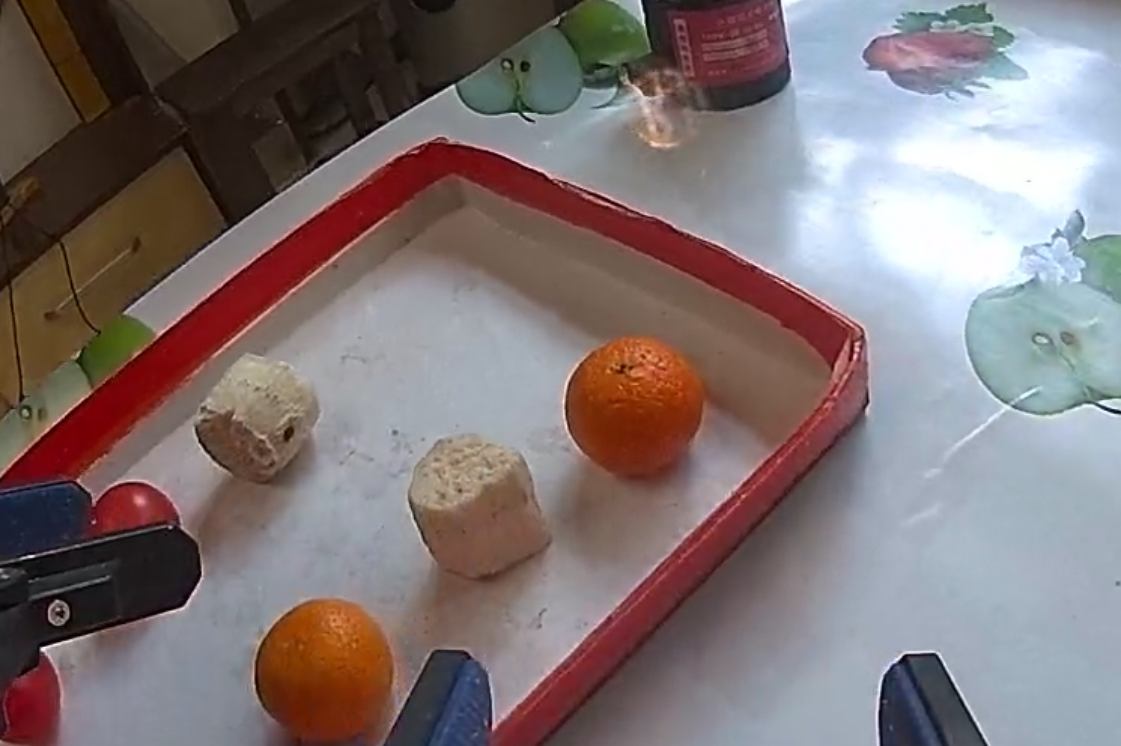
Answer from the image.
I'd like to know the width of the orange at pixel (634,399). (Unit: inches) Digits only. 1.4
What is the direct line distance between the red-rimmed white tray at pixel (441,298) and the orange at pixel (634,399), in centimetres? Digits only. 11.9
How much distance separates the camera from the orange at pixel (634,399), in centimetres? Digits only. 23.4
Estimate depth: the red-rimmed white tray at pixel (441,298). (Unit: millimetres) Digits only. 319
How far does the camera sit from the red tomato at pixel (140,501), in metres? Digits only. 0.247
